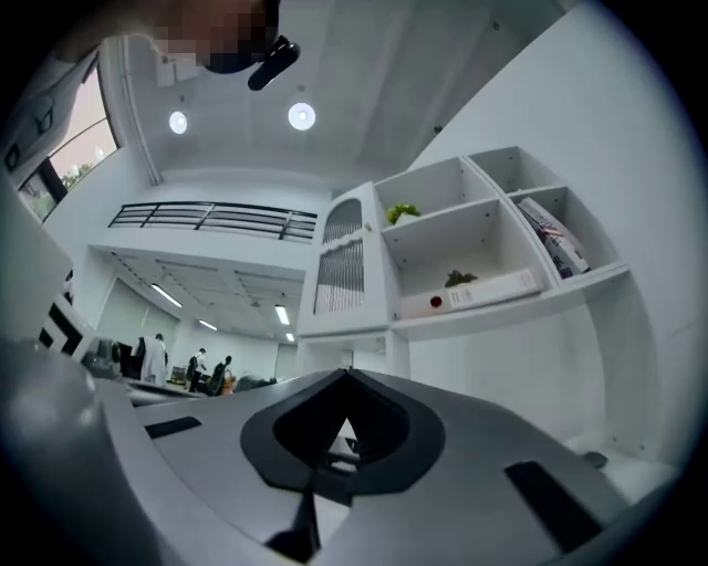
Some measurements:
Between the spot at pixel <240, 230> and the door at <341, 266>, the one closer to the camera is the door at <341, 266>.
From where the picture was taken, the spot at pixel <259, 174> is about 310 cm away.
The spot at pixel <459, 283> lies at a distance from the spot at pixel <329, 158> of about 414 cm.
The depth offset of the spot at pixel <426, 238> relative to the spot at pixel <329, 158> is -270 cm.
